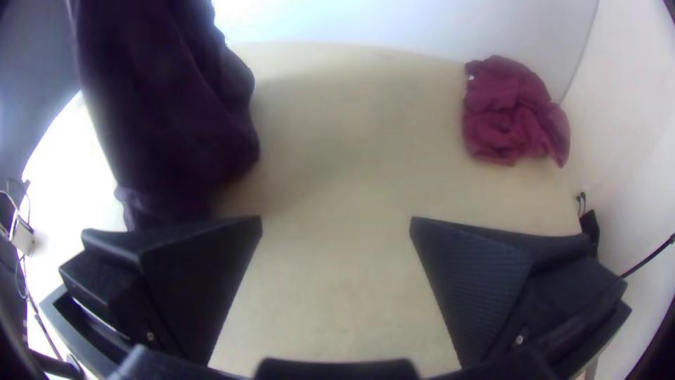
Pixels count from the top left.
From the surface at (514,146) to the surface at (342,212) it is 22.8 centimeters.
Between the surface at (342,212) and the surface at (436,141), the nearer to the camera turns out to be the surface at (342,212).
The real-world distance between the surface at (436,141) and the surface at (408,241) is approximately 14.0 centimeters.
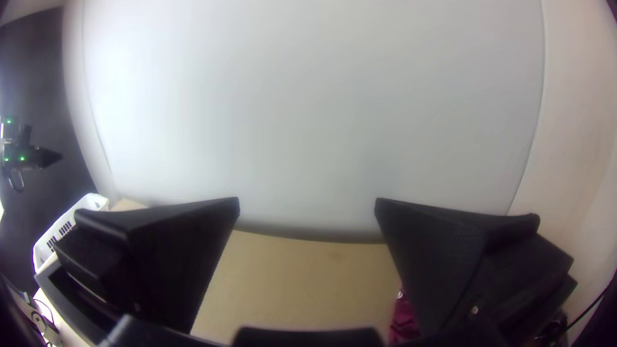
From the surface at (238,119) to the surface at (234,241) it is 32.5 centimeters.
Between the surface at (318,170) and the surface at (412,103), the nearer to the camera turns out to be the surface at (412,103).
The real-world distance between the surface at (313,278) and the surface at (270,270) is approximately 10.1 centimeters.
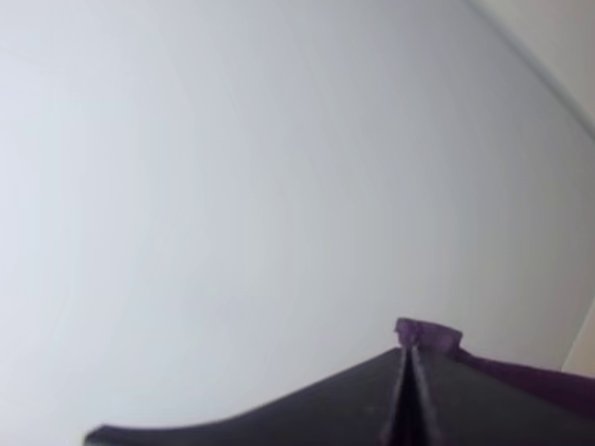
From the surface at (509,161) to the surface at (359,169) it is 37.4 centimeters.
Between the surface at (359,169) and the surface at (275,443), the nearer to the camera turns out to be the surface at (275,443).
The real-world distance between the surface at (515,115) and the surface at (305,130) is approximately 49.7 centimeters.
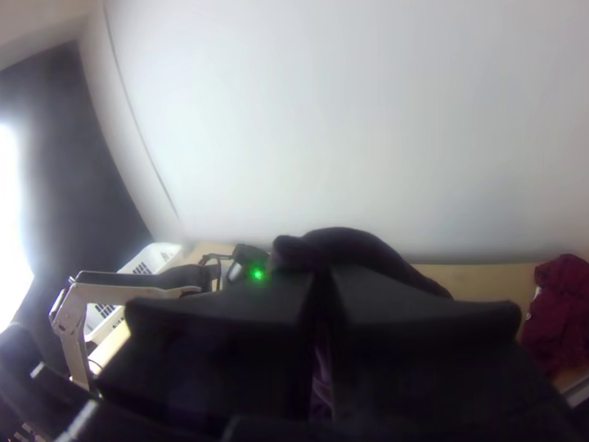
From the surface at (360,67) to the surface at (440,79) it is 17.5 centimeters.
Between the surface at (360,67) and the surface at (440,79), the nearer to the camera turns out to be the surface at (440,79).
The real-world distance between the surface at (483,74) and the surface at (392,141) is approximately 25.9 centimeters.
